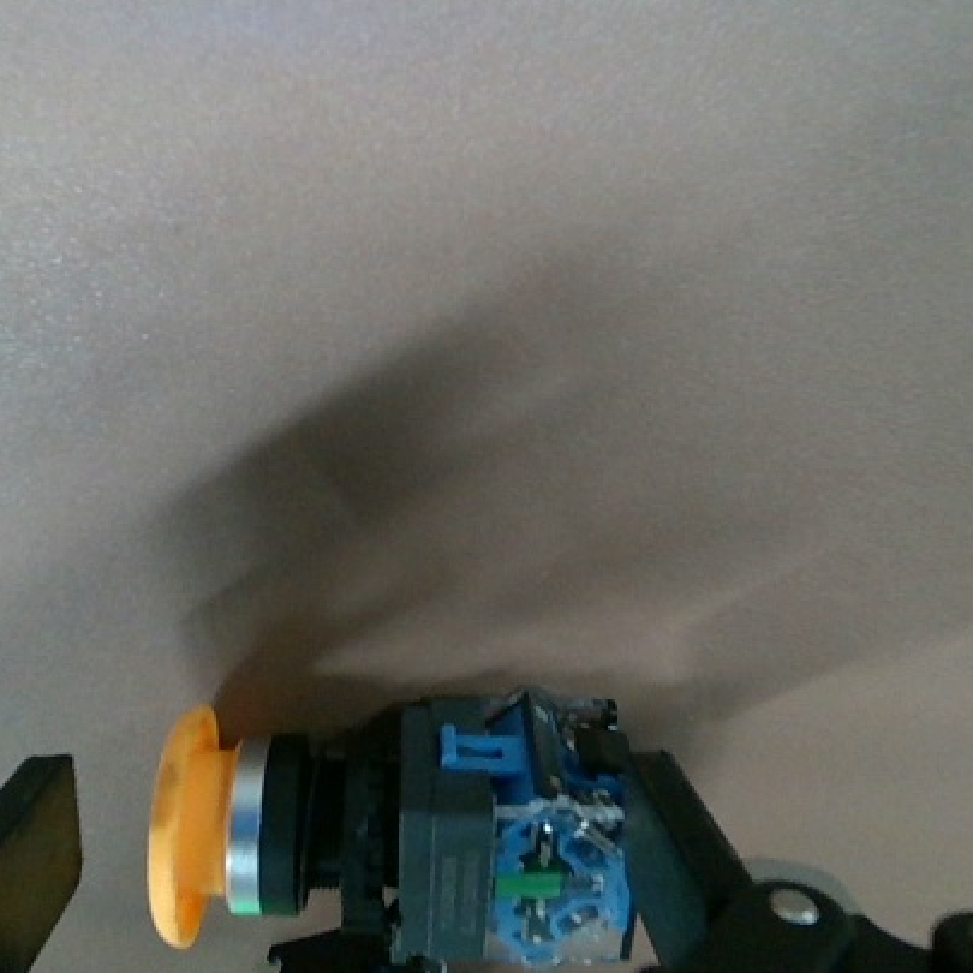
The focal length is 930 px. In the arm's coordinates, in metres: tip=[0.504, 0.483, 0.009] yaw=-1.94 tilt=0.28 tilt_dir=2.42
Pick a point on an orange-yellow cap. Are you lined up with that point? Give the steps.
Orange-yellow cap: pixel (188, 830)
Going straight down, the gripper lands at: (350, 769)
Gap right in the picture ≈ -0.023 m
Gap up in the picture ≈ 0.002 m
Picture right, in the arm's axes = (cos(yaw), sin(yaw)) = (cos(-1.94), sin(-1.94)) = (-0.361, -0.933)
Picture up, in the arm's axes = (-sin(yaw), cos(yaw)) = (0.933, -0.361)
Move = gap right × picture right + gap up × picture up = -0.023 × (-0.361, -0.933) + 0.002 × (0.933, -0.361) = (0.010, 0.021) m
New position = tip + move = (0.504, 0.483) + (0.010, 0.021) = (0.514, 0.504) m
Distance to move = √(0.010² + 0.021²) = 0.023 m
Lined up (within 0.02 m)? 0.023 ≥ 0.02, so no
